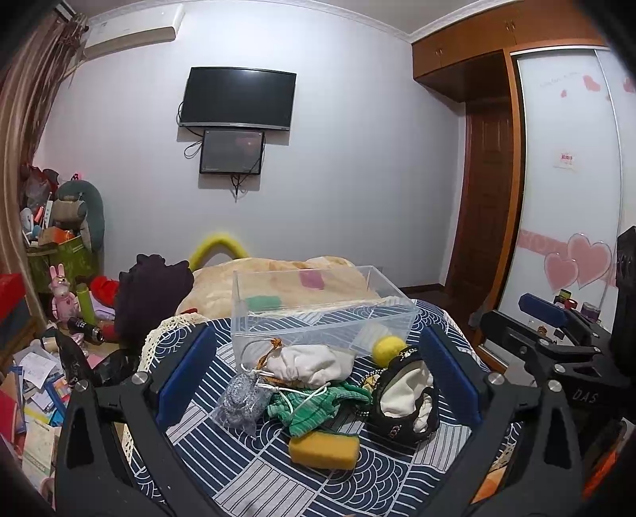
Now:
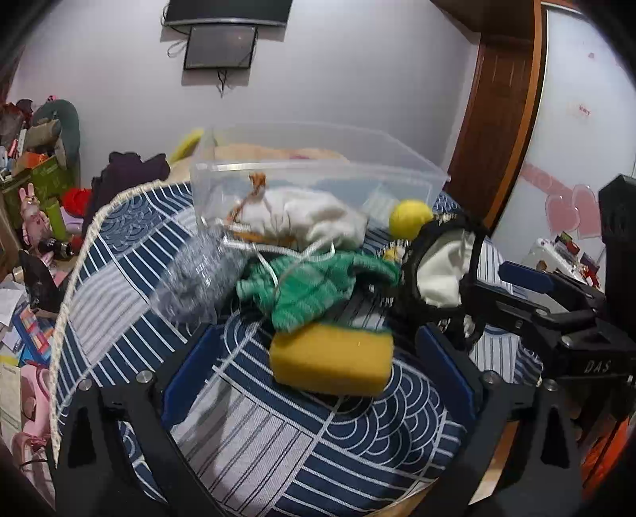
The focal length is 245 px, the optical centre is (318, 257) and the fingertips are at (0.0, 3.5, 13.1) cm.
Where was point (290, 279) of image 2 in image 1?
[300, 409]
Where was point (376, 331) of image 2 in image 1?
[350, 435]
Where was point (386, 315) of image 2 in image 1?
[366, 421]
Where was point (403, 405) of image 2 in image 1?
[374, 475]
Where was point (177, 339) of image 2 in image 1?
[228, 437]
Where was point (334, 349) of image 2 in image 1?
[325, 445]
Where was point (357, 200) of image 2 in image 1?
[350, 334]
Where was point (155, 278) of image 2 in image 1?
[209, 398]
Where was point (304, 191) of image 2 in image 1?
[308, 346]
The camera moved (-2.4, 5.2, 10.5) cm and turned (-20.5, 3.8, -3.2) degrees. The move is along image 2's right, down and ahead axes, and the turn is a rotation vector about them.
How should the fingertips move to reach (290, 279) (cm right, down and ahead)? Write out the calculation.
Match in image 1: (300, 409)
Lens distortion: too large to triangulate
Depth ≈ 13.4 cm
Right of the camera = (x − centre x) × depth ÷ focal length = (290 − 318) × 13.4 ÷ 245 = -1.5 cm
Down from the camera = (y − centre y) × depth ÷ focal length = (279 − 257) × 13.4 ÷ 245 = 1.2 cm
From the fingertips = (right, down, depth) − fingertips = (-1.5, 1.2, 13.4) − (0.0, 3.5, 13.1) = (-1.5, -2.3, 0.3) cm
Would closing now pinch that exact spot? no
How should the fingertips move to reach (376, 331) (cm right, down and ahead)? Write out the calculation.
Match in image 1: (350, 435)
Lens distortion: significant, but it mostly cancels in the depth
Corrected for the turn = (350, 435) rotated by (20.5, -3.8, 3.2) degrees = (324, 325)
Disparity in x = 324 − 376 = -52 px
Pixels from centre = 324 − 318 = 6 px
Depth = (focal length × move right − pixels from centre × move ahead) ÷ disparity = (245 × (-2.4) − 6 × 10.5) ÷ (-52) = (-588 − 63) ÷ (-52) = -651 ÷ (-52) = 12.5 cm
Right of the camera ≈ 3.1 cm
Down from the camera ≈ 4.0 cm
From the fingertips = (right, down, depth) − fingertips = (3.1, 4.0, 12.5) − (0.0, 3.5, 13.1) = (3.1, 0.5, -0.6) cm
Would closing now pinch that exact spot? maybe
